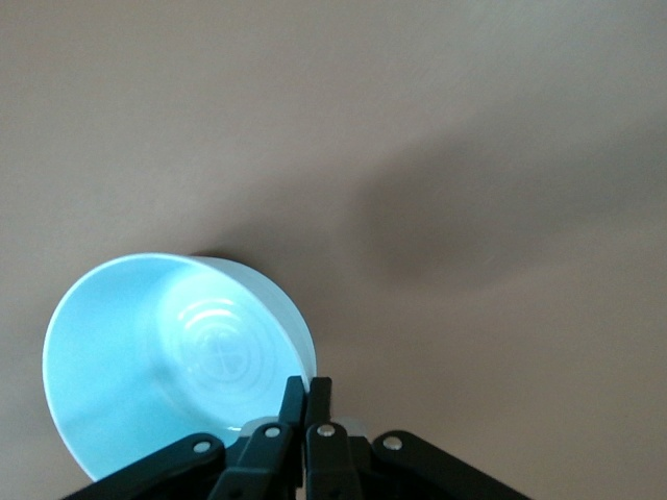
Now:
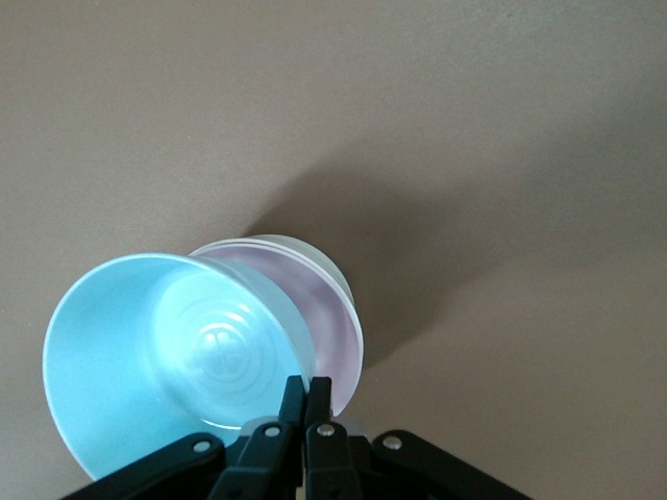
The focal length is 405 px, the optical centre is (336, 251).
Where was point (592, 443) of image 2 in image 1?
hidden
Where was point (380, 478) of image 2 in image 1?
on the gripper
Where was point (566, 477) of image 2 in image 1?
hidden
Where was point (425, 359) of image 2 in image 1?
hidden
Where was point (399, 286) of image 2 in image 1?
hidden
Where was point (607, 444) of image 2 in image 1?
hidden
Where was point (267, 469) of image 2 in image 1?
on the gripper
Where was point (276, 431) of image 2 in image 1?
on the gripper
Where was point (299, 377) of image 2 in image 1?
on the gripper
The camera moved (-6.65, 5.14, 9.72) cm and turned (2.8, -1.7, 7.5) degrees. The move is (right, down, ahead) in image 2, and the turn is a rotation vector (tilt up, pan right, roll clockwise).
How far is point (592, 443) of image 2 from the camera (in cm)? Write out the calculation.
Same point in image 1: hidden, so can't triangulate
Estimated depth ≈ 24.3 cm
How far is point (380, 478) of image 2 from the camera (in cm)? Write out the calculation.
Same point in image 1: it moves with the camera, so can't triangulate
Estimated depth ≈ 10.6 cm
